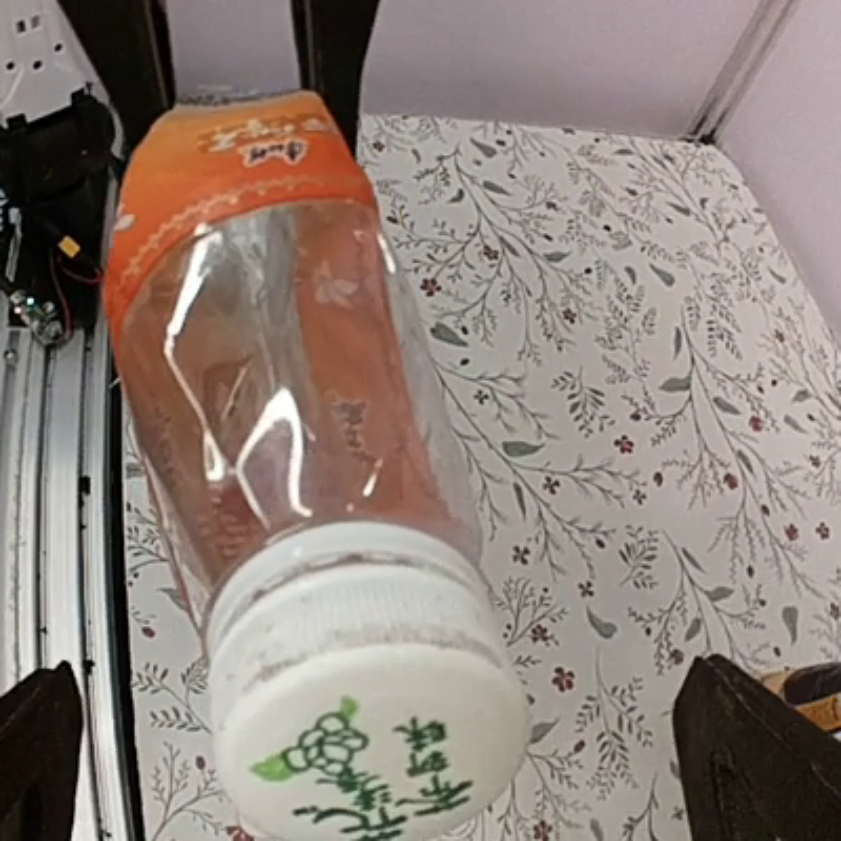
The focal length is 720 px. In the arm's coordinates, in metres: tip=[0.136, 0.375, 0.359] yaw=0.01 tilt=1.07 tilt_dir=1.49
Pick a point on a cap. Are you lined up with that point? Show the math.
Cap: at (368, 694)
Going straight down, the gripper lands at: (378, 710)
Gap right in the image ≈ -0.009 m
Gap up in the image ≈ -0.004 m
Image right, in the arm's axes = (cos(yaw), sin(yaw)) = (cos(0.01), sin(0.01)) = (1.000, 0.010)
Image up, in the arm's axes = (-sin(yaw), cos(yaw)) = (-0.010, 1.000)
Move = gap right × image right + gap up × image up = -0.009 × (1.000, 0.010) + (-0.004) × (-0.010, 1.000) = (-0.009, -0.004) m
Goal = tip + move = (0.136, 0.375) + (-0.009, -0.004) = (0.127, 0.371) m
Length of the move = √((-0.009)² + (-0.004)²) = 0.010 m
Lined up (within 0.02 m)? 0.010 < 0.02, so yes
